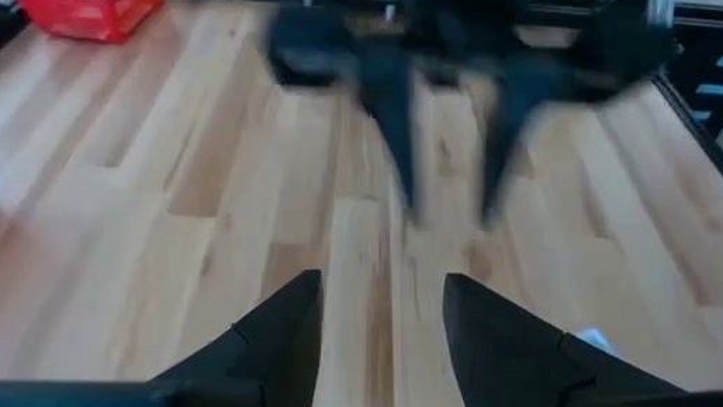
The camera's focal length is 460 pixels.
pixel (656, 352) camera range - 293 mm.
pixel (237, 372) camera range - 60 mm.
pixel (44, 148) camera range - 376 mm.
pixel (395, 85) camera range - 202 mm.
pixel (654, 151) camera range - 445 mm.
